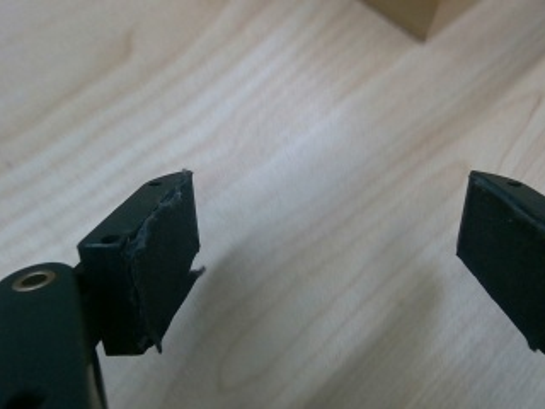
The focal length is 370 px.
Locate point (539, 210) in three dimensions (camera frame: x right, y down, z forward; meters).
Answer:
(0.047, 0.001, 0.062)

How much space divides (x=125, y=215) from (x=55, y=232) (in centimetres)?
6.1

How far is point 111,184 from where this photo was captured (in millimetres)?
127

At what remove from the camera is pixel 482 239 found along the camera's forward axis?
7.6 cm

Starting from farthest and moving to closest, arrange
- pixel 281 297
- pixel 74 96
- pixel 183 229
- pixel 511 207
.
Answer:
1. pixel 74 96
2. pixel 281 297
3. pixel 183 229
4. pixel 511 207

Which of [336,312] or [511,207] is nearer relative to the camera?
[511,207]

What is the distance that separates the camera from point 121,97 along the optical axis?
0.14m

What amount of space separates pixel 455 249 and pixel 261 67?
0.10 meters

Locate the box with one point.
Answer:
(423, 16)

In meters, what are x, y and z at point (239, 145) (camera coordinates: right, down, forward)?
(-0.011, -0.020, 0.131)

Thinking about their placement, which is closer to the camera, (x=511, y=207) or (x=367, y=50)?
(x=511, y=207)

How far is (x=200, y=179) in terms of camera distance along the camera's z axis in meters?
0.13

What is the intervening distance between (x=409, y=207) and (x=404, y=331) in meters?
0.04

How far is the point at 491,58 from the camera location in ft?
0.47

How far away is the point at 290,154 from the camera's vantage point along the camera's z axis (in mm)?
128

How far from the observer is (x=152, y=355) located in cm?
10.4

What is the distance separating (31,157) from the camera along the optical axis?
13.2cm
